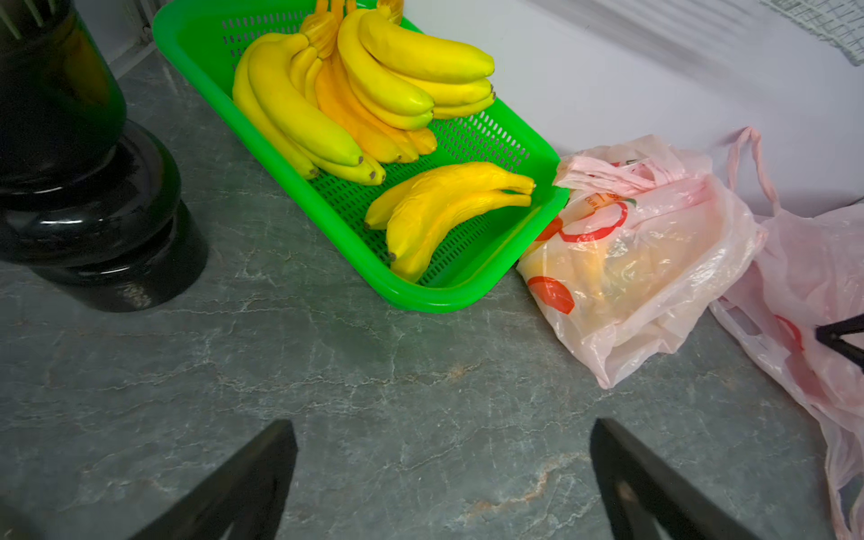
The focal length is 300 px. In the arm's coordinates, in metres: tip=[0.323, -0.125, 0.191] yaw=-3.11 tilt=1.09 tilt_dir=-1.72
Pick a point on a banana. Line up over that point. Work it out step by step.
Banana: pixel (418, 55)
Spot straight below the gripper: (361, 463)
Offset right in the image ≈ -0.005 m (measured in the arm's xy plane; from this camera angle, the point appears right of the landing spot)
Offset up in the image ≈ 0.316 m
Image right, in the arm's axes = (cos(yaw), sin(yaw)) = (cos(-3.11), sin(-3.11)) = (-1.000, -0.032)
Image up, in the arm's axes = (-sin(yaw), cos(yaw)) = (0.032, -1.000)
Move = offset right · image right + offset up · image up = -0.005 · (-1.000, -0.032) + 0.316 · (0.032, -1.000) = (0.015, -0.316) m
Goal = tip + move = (0.323, -0.125) + (0.015, -0.316) = (0.338, -0.441) m
Distance to move = √(0.015² + (-0.316)²) = 0.316 m
Already lined up (within 0.02 m)? 0.316 ≥ 0.02, so no
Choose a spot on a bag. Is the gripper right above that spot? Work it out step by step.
Bag: pixel (646, 248)
Spot straight below the gripper: (361, 463)
Offset right in the image ≈ 0.234 m
Offset up in the image ≈ 0.165 m
Image right, in the arm's axes = (cos(yaw), sin(yaw)) = (cos(-3.11), sin(-3.11)) = (-1.000, -0.032)
Image up, in the arm's axes = (-sin(yaw), cos(yaw)) = (0.032, -1.000)
Move = offset right · image right + offset up · image up = 0.234 · (-1.000, -0.032) + 0.165 · (0.032, -1.000) = (-0.229, -0.172) m
Goal = tip + move = (0.323, -0.125) + (-0.229, -0.172) = (0.094, -0.297) m
Distance to move = √((-0.229)² + (-0.172)²) = 0.286 m
Lined up (within 0.02 m)? 0.286 ≥ 0.02, so no
